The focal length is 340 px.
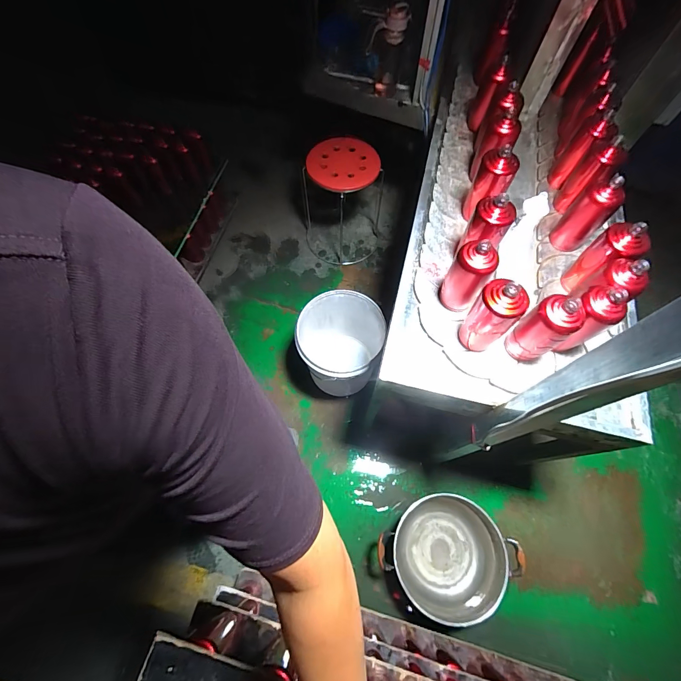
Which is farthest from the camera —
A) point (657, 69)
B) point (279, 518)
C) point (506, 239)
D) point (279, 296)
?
point (279, 296)

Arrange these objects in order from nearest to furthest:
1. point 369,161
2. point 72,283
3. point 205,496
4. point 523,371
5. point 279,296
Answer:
1. point 72,283
2. point 205,496
3. point 523,371
4. point 369,161
5. point 279,296

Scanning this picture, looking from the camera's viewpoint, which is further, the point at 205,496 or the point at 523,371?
the point at 523,371

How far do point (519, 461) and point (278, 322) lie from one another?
1144mm

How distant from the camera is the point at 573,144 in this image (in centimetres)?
93.9

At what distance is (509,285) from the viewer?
24.07 inches

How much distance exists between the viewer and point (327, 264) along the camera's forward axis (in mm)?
1741

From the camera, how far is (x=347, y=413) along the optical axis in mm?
1374

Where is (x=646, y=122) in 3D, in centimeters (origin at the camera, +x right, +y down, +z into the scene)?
(102.6, -73.3, 115.1)

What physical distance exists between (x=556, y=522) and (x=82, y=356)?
5.042ft

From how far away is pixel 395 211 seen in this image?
1772 mm

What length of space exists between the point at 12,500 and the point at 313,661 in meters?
0.263

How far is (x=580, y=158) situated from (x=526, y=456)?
0.840 m

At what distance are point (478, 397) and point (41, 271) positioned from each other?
72.4cm

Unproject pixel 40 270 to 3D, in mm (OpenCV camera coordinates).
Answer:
(-102, -24, 116)

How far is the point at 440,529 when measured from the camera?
1.147m

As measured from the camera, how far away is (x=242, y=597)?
0.886 m

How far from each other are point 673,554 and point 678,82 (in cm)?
156.4

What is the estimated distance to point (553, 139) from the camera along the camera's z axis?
1.076m

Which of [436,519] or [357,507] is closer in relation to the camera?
[436,519]

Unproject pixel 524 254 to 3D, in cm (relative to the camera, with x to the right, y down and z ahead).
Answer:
(46.6, -21.8, 87.2)

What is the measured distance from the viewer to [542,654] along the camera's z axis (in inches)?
40.37

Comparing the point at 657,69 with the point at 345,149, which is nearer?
the point at 657,69
